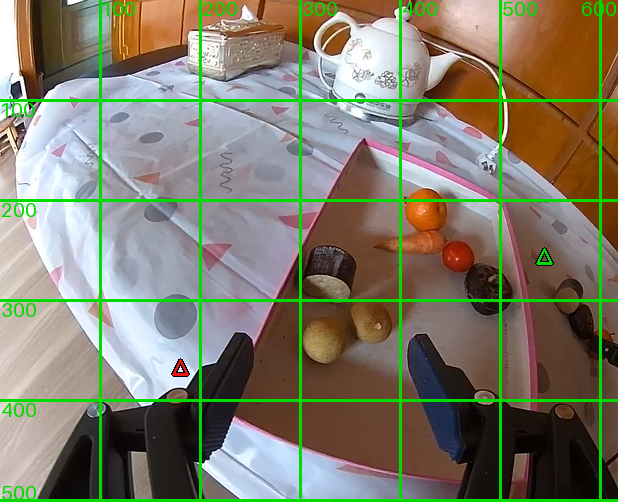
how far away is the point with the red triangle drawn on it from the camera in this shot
~16.0 cm
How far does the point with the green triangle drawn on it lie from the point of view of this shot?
~29.6 cm
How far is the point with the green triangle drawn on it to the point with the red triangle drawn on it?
~41.7 cm
